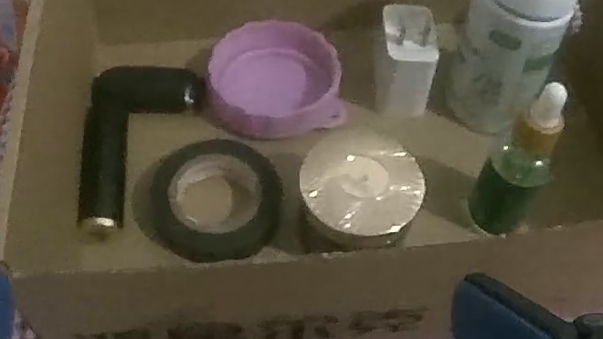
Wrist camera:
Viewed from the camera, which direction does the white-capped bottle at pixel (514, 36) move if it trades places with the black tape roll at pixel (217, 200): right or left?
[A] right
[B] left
[B]
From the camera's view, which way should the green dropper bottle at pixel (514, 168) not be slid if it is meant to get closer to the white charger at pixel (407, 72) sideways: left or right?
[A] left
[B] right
[B]
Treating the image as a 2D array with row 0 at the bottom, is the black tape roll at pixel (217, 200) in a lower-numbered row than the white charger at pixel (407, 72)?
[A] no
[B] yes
[B]
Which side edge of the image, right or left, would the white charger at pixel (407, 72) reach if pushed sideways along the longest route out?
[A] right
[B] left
[B]
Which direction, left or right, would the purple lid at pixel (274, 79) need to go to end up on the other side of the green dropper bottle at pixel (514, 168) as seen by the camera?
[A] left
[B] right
[B]
